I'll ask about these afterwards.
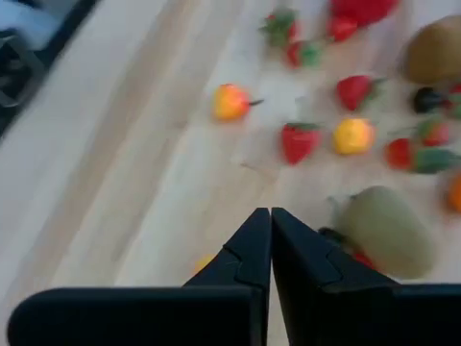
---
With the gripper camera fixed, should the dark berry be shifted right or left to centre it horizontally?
Left.

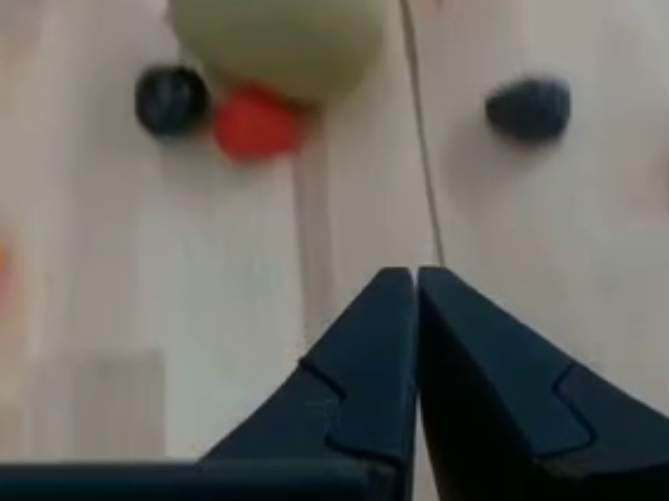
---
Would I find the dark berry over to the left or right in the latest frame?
Right.

